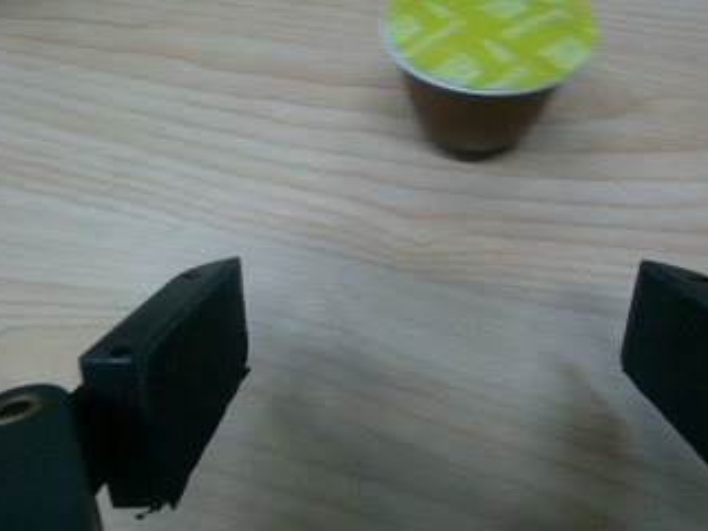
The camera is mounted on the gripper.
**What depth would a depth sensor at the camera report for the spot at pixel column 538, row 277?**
Approx. 120 mm.

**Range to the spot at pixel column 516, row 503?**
Approx. 94 mm.

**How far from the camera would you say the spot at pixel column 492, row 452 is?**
Approx. 100 mm.

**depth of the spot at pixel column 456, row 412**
Approx. 105 mm.

